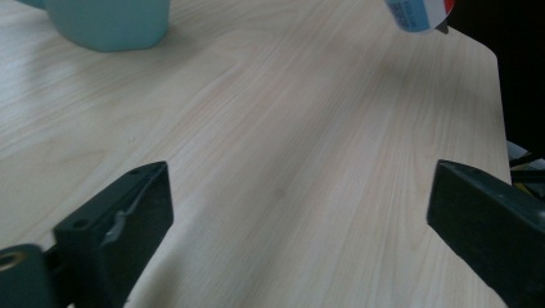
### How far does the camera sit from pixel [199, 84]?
Around 189 millimetres.

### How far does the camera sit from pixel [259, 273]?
Around 130 millimetres.

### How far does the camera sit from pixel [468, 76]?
Around 318 millimetres.

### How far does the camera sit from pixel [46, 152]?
Around 134 millimetres.

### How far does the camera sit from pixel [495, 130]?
Around 263 millimetres.

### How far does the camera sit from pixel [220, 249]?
Around 131 millimetres.

